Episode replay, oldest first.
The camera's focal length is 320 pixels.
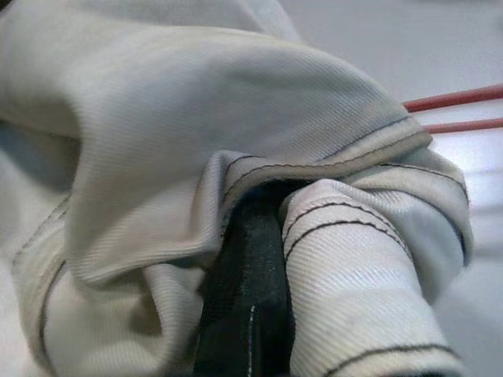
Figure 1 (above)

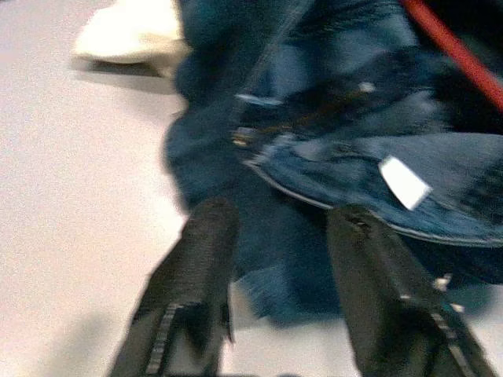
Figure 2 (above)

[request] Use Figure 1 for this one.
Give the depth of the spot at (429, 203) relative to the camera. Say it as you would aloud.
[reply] Eight centimetres
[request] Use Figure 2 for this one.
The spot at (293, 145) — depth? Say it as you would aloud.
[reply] Eighteen centimetres
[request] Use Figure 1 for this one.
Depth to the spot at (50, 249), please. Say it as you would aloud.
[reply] Nine centimetres
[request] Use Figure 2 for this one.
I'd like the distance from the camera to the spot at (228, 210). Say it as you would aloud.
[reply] Nine centimetres
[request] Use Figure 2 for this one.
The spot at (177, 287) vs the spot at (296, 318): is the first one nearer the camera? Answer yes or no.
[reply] Yes
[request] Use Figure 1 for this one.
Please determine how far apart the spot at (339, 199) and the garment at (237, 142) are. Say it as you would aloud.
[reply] Three centimetres
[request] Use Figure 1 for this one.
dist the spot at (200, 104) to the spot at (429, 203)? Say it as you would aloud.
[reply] Six centimetres
